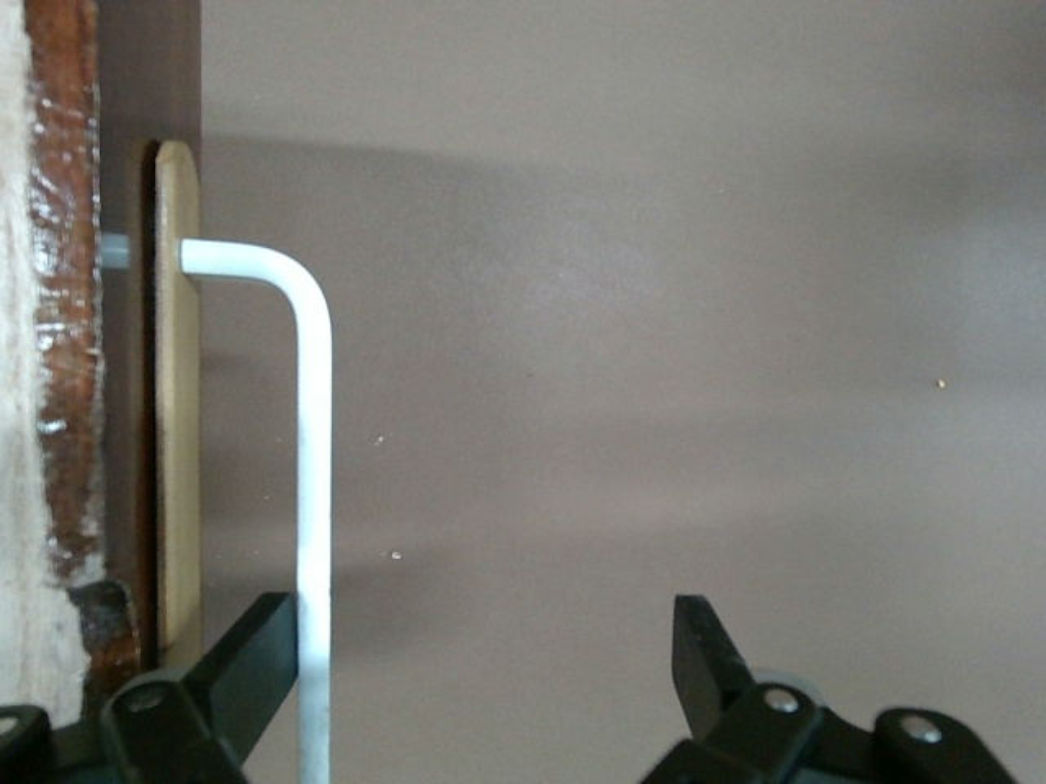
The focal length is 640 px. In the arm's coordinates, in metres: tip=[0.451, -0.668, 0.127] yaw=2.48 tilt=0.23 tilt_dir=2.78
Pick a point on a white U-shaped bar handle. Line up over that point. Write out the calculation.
White U-shaped bar handle: pixel (205, 257)
Spot straight below the gripper: (443, 525)
Error right in the image ≈ -0.062 m
Error up in the image ≈ 0.095 m
Image right, in the arm's axes = (cos(yaw), sin(yaw)) = (cos(2.48), sin(2.48)) = (-0.789, 0.614)
Image up, in the arm's axes = (-sin(yaw), cos(yaw)) = (-0.614, -0.789)
Move = error right · image right + error up · image up = -0.062 · (-0.789, 0.614) + 0.095 · (-0.614, -0.789) = (-0.009, -0.113) m
Goal = tip + move = (0.451, -0.668) + (-0.009, -0.113) = (0.442, -0.781) m
Length of the move = √((-0.009)² + (-0.113)²) = 0.113 m
Lined up to begin with (within 0.02 m)? 0.113 ≥ 0.02, so no
